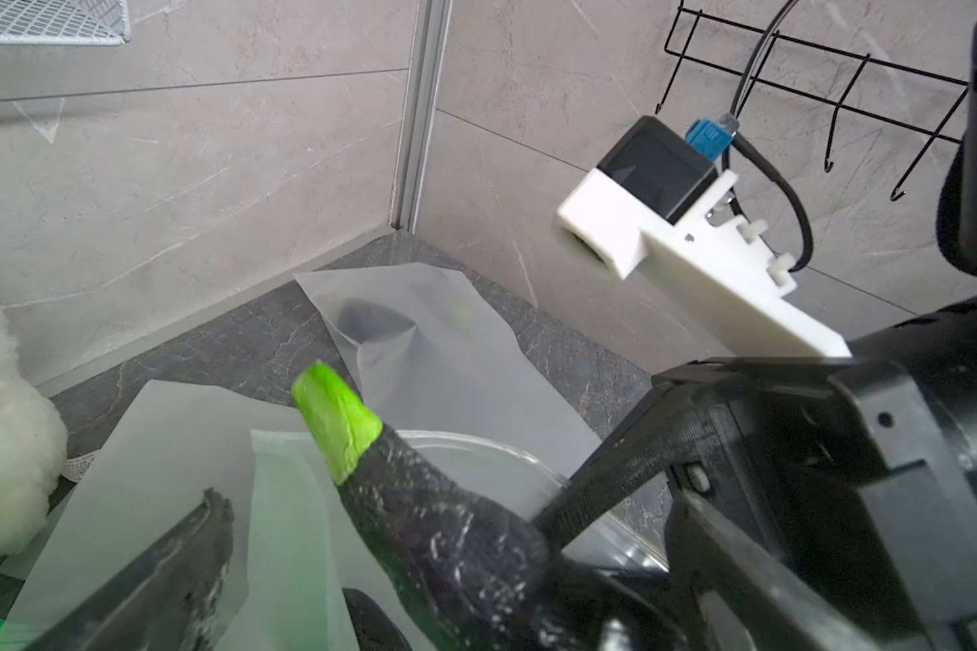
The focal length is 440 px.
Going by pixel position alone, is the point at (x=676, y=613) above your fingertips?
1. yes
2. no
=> 2
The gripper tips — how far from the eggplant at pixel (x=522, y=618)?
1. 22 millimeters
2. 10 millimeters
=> 1
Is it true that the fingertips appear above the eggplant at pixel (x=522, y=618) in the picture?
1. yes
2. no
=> 1
